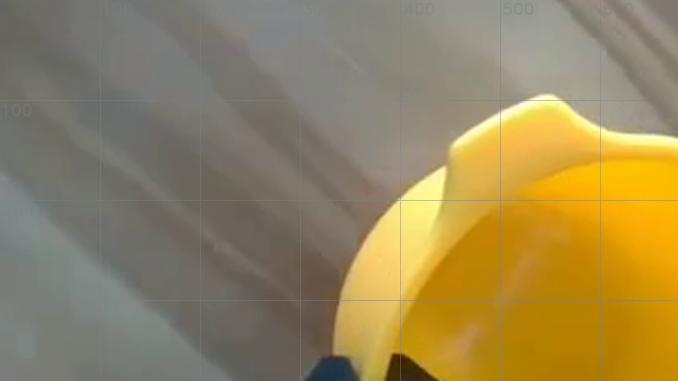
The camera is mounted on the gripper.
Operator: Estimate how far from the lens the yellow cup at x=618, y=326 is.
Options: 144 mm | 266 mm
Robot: 144 mm
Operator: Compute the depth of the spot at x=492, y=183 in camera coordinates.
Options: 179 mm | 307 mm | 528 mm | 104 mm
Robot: 104 mm
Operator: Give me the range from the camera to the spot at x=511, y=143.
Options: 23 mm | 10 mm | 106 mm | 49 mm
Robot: 106 mm
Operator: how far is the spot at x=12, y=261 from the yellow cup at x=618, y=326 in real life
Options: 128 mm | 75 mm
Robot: 128 mm
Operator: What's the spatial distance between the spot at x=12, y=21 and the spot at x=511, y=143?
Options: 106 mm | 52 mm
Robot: 106 mm
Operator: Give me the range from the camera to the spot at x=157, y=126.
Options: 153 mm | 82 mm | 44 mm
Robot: 153 mm
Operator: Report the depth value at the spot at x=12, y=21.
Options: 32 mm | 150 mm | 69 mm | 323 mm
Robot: 150 mm
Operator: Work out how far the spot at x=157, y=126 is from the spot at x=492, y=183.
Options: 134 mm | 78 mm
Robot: 78 mm
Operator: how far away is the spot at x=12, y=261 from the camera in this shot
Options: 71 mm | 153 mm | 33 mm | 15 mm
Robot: 153 mm
